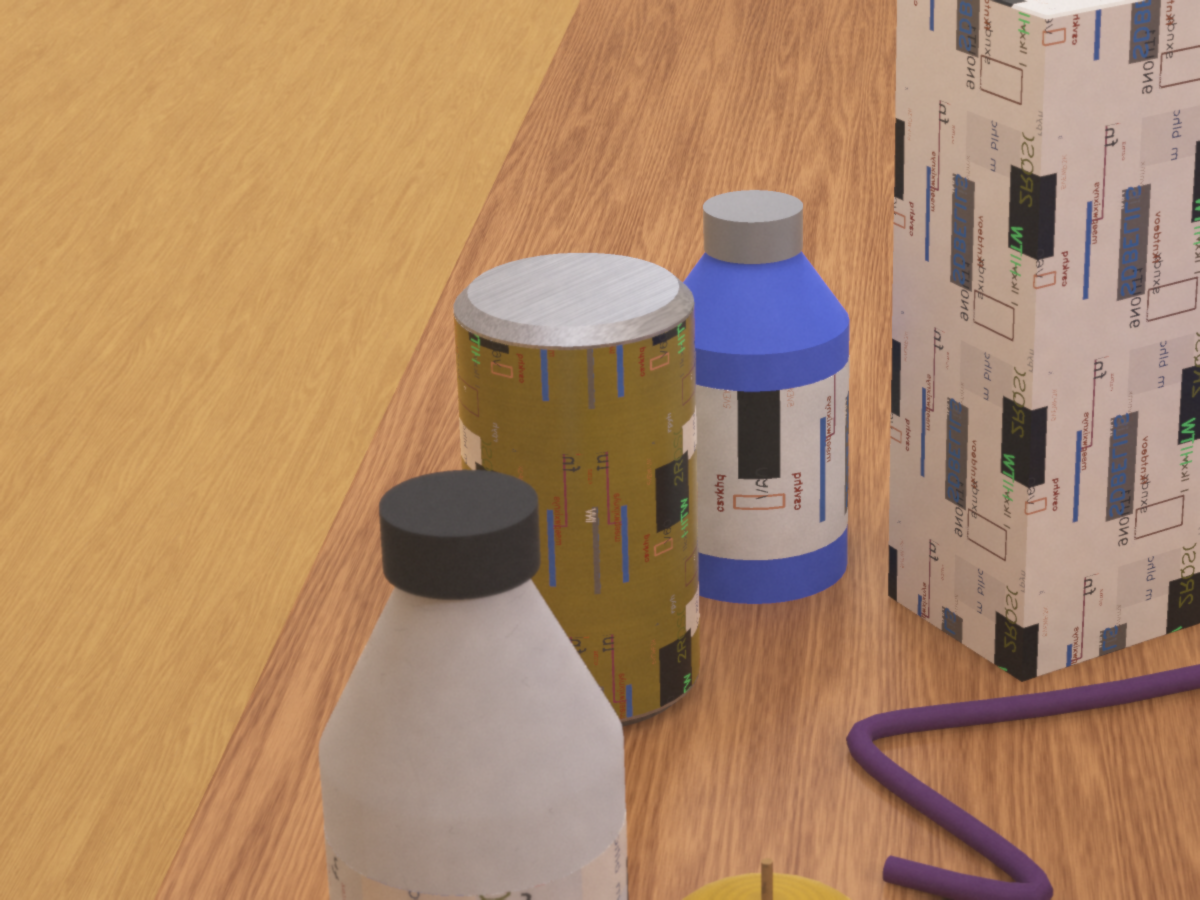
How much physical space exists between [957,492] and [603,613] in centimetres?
11.6

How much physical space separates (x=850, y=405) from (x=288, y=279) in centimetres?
246.7

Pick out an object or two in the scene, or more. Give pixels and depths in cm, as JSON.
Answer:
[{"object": "bottle", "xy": [470, 719], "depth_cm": 51.2}]

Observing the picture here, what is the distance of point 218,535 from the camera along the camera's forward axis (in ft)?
8.943

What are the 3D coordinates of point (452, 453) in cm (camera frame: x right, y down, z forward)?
(-5.1, 0.1, 95.7)

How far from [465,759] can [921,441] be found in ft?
1.075

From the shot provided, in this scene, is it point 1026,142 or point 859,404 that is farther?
point 859,404

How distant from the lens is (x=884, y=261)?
1.124m

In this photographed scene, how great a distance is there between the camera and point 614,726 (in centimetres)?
53.5

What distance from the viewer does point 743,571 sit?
2.760 feet

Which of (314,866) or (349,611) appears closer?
(314,866)

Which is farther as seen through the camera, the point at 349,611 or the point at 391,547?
the point at 349,611

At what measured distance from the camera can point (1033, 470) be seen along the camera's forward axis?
768 mm

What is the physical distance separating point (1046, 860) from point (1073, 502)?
117 mm

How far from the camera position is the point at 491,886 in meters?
0.517

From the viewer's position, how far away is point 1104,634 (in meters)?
0.805

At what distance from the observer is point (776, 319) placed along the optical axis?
0.815m

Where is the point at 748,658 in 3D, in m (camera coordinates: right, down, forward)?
(0.044, 0.062, 0.813)
